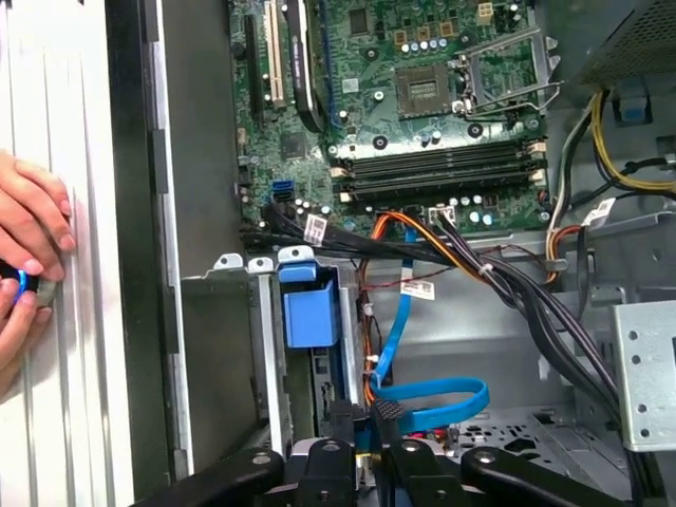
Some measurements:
So how far away from us is the point at column 561, row 454 in this picture in centimetres? Digits only. 25.5
How much further away from here is the point at column 638, row 205 than the point at column 263, row 487 in centimetres? Digits only. 21.9
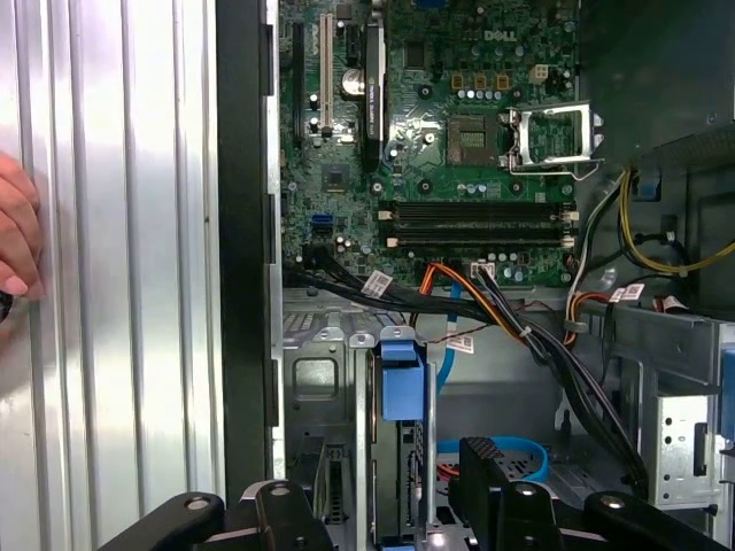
So how far away from us is the point at column 400, row 161 in this picture in centimetres? Digits only. 36.5
How much further away from here is the point at column 579, row 465 than the point at column 672, row 369 in centimetres? Digits only. 10.5
